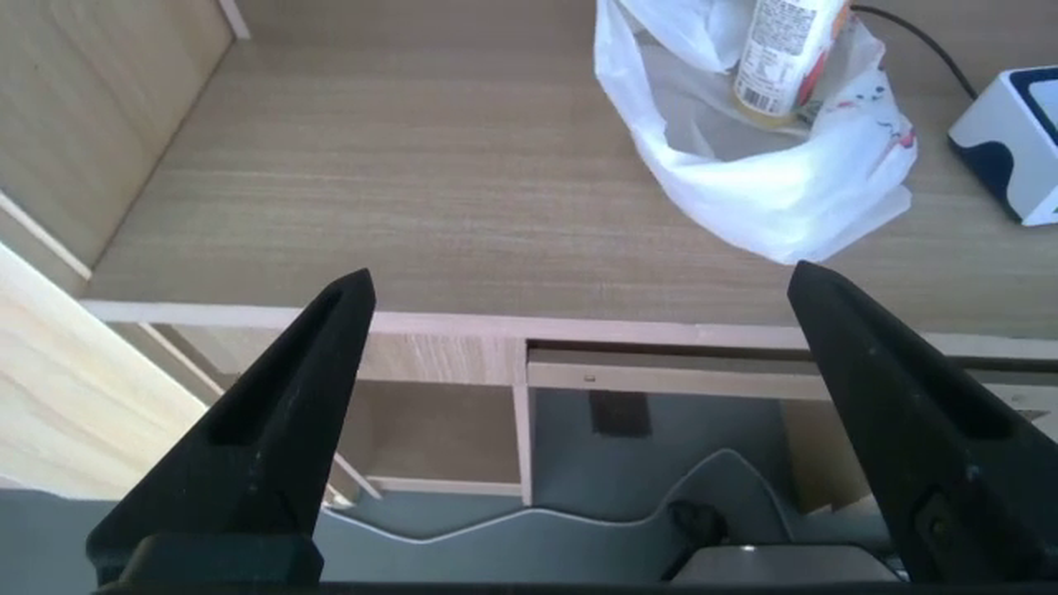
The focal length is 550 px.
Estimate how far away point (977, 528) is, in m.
0.074
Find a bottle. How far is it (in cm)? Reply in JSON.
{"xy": [795, 27], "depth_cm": 41.0}
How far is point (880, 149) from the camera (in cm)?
36.9
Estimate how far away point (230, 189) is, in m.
0.435
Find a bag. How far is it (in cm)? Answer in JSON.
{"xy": [791, 189], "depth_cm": 33.0}
